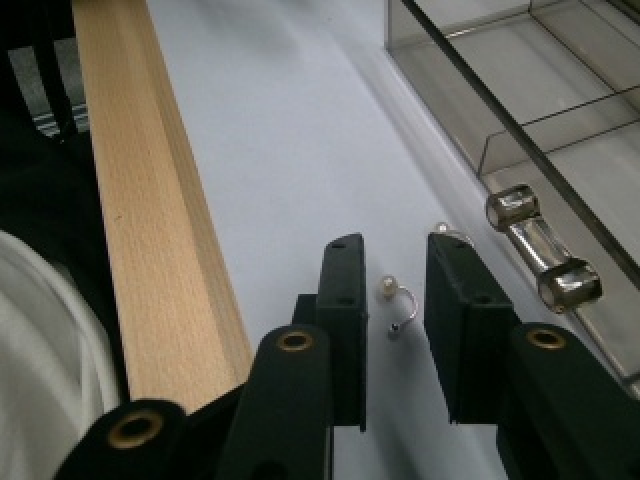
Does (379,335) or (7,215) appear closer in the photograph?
(379,335)

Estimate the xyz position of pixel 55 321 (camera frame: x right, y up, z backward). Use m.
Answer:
(-0.103, -0.032, -0.179)

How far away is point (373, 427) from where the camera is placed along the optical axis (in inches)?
4.02

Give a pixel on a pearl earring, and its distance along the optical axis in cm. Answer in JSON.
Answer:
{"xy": [389, 285], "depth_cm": 12.0}

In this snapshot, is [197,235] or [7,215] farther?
[7,215]

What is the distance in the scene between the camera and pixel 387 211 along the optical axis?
135mm

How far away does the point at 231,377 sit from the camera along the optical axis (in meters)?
0.130

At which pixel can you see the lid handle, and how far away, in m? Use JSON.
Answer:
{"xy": [539, 249], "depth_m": 0.102}

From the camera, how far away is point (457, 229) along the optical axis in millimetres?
128

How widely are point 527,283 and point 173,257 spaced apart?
0.382ft

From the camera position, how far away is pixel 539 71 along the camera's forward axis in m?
0.163

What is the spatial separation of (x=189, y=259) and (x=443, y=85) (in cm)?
10.8

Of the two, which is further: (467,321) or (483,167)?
(483,167)

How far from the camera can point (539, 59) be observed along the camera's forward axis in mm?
167

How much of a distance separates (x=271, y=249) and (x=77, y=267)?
0.382ft

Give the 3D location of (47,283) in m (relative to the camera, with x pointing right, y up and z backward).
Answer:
(-0.114, -0.018, -0.194)

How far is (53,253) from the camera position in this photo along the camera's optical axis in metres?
0.206

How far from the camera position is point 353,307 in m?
0.068
